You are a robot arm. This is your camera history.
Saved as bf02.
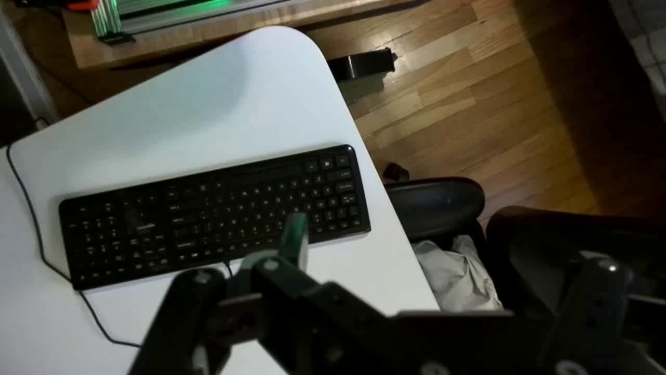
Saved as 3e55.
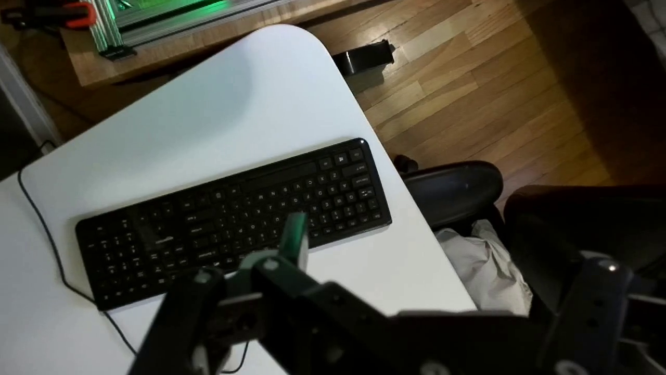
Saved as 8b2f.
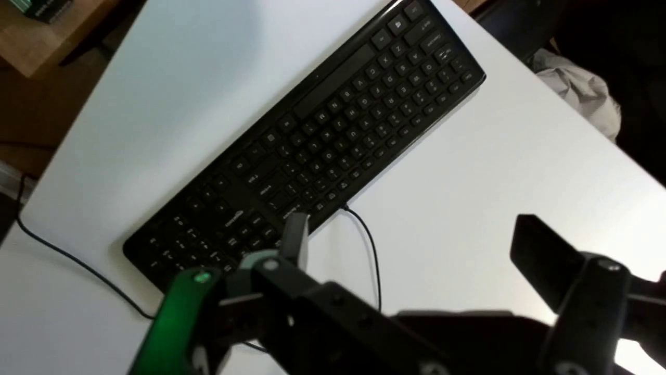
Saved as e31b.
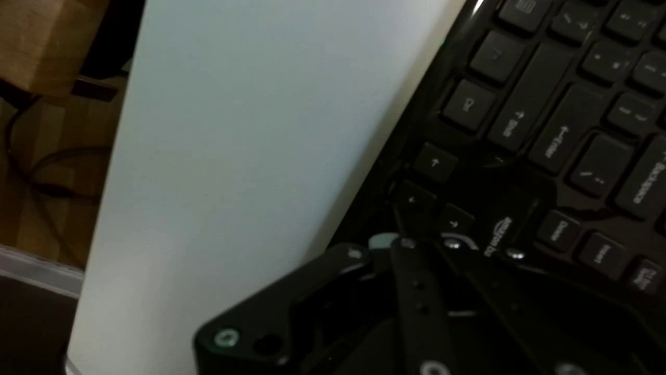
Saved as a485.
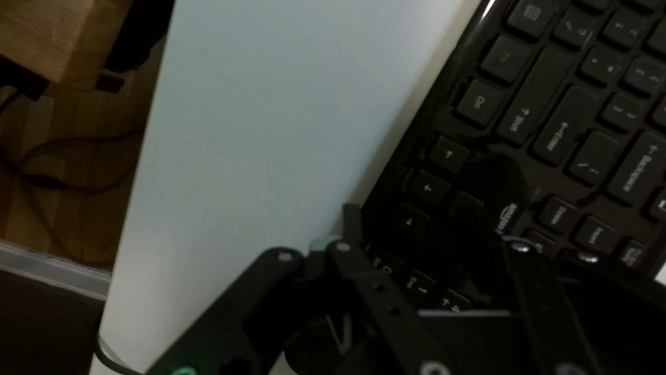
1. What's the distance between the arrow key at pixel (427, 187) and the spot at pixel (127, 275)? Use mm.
180 mm
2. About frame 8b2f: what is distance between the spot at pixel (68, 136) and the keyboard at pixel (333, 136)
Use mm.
292 mm
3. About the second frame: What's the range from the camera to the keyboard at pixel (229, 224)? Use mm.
564 mm
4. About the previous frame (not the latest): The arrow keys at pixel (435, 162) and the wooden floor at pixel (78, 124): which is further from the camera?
the wooden floor
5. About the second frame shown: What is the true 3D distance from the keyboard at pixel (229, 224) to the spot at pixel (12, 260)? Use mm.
335 mm
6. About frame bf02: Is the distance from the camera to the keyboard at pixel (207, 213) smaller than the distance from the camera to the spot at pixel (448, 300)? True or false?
true
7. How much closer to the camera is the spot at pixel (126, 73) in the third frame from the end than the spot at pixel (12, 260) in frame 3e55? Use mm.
163 mm
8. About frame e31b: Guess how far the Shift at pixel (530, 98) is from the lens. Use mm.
163 mm
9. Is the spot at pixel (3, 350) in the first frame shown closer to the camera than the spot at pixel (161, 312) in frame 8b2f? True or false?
false
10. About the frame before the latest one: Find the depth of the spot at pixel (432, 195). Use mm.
171 mm
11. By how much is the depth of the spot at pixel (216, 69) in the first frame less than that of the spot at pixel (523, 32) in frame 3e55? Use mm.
793 mm
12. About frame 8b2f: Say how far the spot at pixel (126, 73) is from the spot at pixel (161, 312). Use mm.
399 mm
